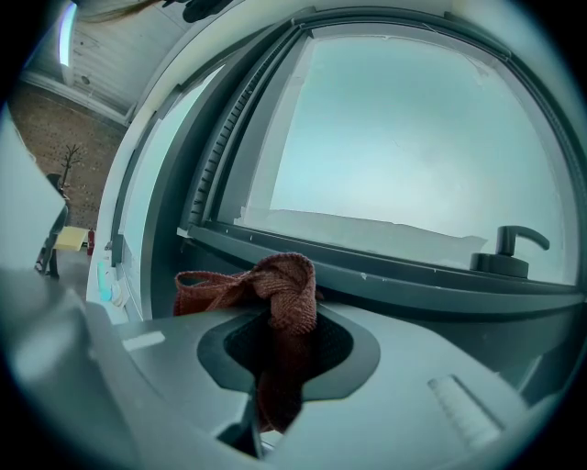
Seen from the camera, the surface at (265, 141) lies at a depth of 0.24 m.
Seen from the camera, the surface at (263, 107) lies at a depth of 0.21 m.
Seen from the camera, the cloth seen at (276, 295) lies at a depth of 0.07 m.
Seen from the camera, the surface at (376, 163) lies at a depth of 0.16 m.
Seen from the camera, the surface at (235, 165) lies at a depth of 0.19 m.
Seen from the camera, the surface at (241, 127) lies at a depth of 0.19 m.
